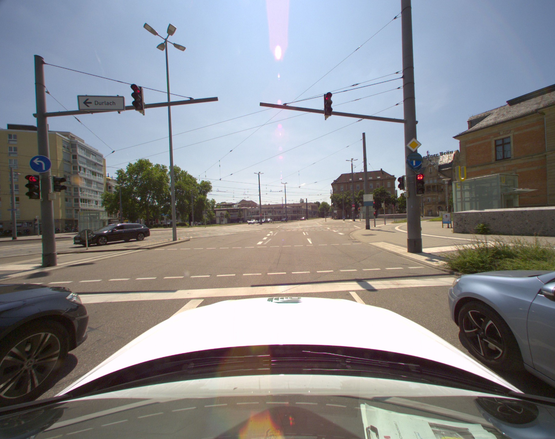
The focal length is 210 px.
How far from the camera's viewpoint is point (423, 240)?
1145 centimetres

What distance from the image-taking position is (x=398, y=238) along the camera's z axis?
1305 cm

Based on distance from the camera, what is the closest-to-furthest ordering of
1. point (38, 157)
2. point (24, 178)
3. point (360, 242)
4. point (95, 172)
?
1. point (38, 157)
2. point (360, 242)
3. point (24, 178)
4. point (95, 172)

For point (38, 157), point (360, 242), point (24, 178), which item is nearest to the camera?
point (38, 157)

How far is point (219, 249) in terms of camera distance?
36.1 ft

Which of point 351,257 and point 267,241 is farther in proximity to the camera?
point 267,241

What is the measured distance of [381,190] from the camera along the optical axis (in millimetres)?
75277

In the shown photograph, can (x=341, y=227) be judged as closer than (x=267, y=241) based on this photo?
No

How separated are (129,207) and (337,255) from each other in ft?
229

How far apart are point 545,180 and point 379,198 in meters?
54.9

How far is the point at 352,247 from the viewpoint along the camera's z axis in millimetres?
10645

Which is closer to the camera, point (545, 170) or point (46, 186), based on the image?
point (545, 170)

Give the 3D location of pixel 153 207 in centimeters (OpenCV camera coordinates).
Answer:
(-4317, -360, 7031)

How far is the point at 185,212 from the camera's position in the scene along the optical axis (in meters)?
66.9

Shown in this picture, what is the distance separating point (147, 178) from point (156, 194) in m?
4.99

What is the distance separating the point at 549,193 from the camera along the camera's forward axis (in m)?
20.1

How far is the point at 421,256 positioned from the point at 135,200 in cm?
7757

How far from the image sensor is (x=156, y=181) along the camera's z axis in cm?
5695

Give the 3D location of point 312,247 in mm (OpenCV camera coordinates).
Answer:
(1661, 1511, 10927)

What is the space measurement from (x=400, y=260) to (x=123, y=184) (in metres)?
73.1

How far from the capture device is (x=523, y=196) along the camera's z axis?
22165 millimetres

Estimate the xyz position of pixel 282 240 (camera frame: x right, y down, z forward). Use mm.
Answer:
(83, 1550, 14842)

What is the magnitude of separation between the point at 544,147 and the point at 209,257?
32.9 m
